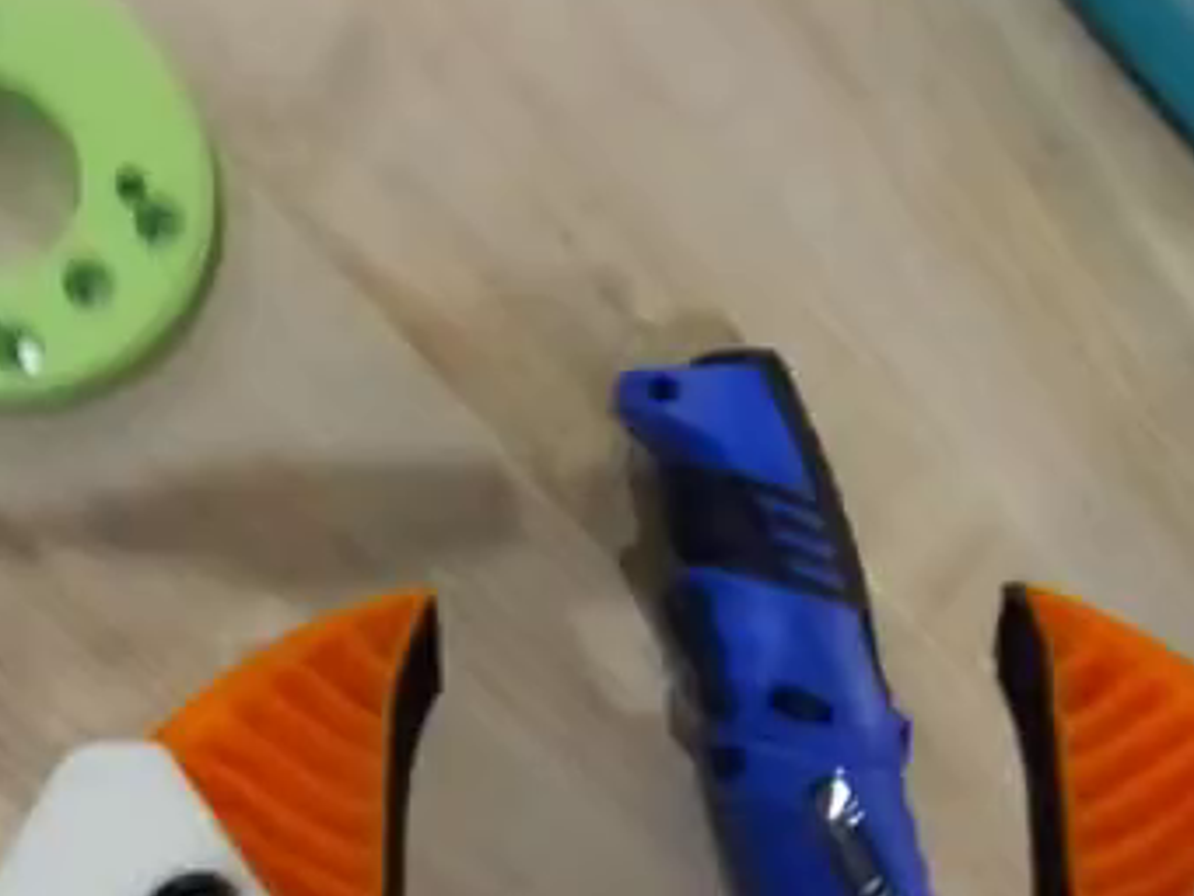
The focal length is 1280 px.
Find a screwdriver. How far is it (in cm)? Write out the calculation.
Location: (789, 775)
Endpoints: (702, 771), (906, 723)
Apparent size = √((906 - 702)² + (771 - 723)²) = 210 px
Physical size ≈ 5.4 cm
Depth = focal length · physical size / apparent size = 1280 · 5.4 / 210 = 32.9 cm
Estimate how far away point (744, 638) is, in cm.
31.3
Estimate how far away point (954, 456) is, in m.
0.369
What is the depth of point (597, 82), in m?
0.321
